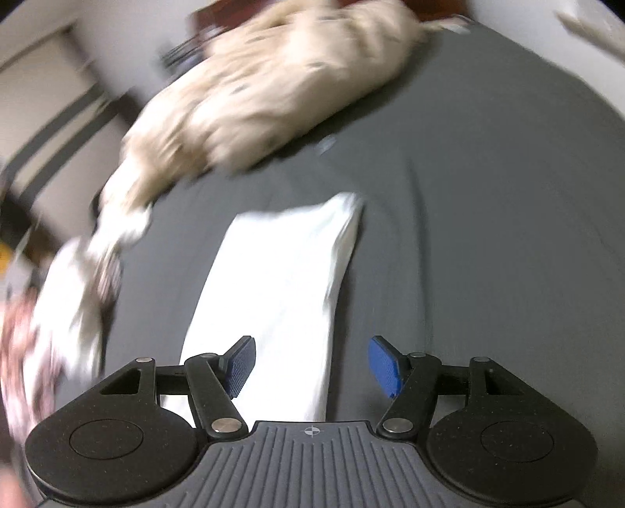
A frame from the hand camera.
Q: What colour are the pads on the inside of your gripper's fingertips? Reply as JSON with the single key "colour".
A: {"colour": "blue"}
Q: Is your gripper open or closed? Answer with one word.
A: Open
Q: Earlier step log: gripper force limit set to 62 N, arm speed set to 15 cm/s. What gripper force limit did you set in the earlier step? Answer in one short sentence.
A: The gripper force limit was set to 62 N.
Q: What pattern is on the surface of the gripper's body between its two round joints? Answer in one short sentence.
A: It has a pattern of parallel ridges.
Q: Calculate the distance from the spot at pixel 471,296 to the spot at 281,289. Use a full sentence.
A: A string stretched from the spot at pixel 471,296 to the spot at 281,289 would measure 0.181 m.
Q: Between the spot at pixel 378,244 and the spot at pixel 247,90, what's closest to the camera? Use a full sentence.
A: Of the spot at pixel 378,244 and the spot at pixel 247,90, the lower depth value goes to the spot at pixel 378,244.
